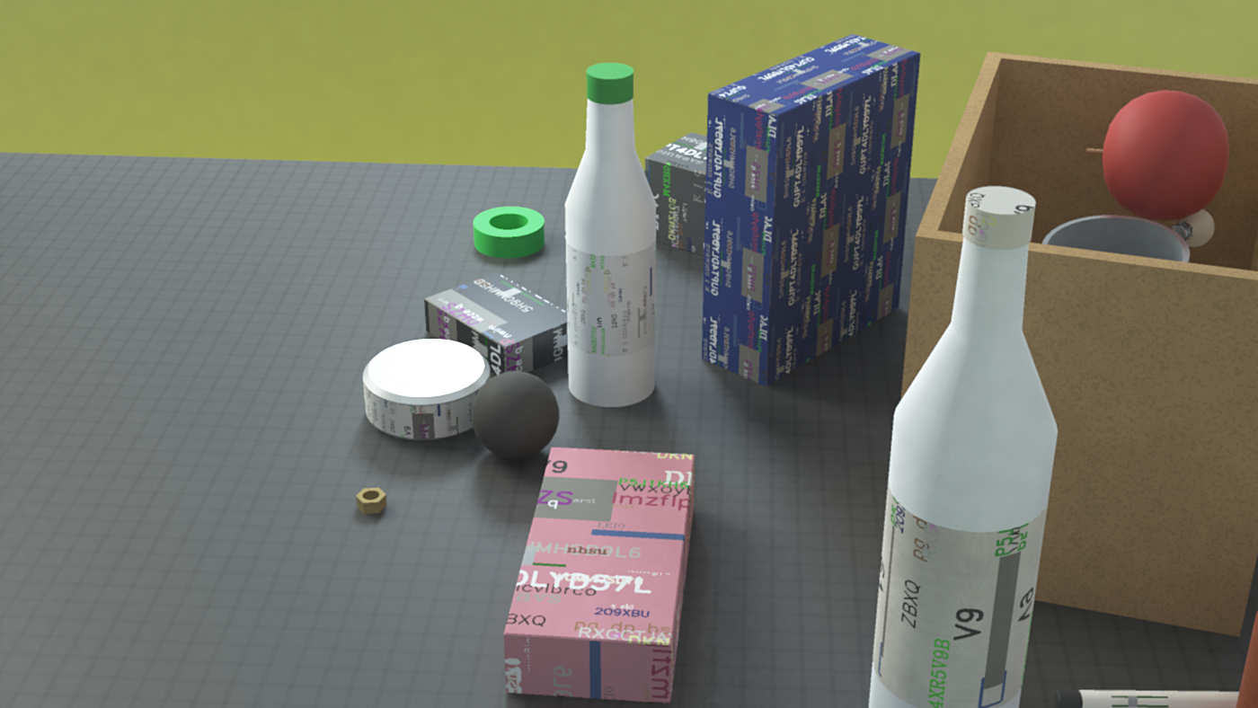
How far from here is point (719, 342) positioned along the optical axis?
1.240 m

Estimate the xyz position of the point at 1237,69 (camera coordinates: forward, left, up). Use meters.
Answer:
(4.303, -1.492, 0.697)

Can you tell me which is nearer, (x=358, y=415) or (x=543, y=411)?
(x=543, y=411)

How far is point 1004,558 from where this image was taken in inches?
32.40

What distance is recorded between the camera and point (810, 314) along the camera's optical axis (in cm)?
123.7

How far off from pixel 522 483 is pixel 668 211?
363 mm

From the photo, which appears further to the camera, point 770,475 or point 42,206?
point 42,206

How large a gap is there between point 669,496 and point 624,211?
8.02 inches

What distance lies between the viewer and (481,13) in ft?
15.322

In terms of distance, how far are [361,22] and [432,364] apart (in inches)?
141.20

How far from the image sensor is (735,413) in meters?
1.194

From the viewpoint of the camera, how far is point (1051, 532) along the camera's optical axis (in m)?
0.989

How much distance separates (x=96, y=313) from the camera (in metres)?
1.320

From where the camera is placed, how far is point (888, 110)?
4.010 ft

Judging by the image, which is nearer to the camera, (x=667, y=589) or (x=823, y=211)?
(x=667, y=589)

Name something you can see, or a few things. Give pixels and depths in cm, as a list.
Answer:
- box (806,204): 118.5 cm

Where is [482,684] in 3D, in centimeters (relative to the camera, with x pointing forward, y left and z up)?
(94.9, 7.9, -17.8)

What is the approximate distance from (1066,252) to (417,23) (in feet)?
12.653
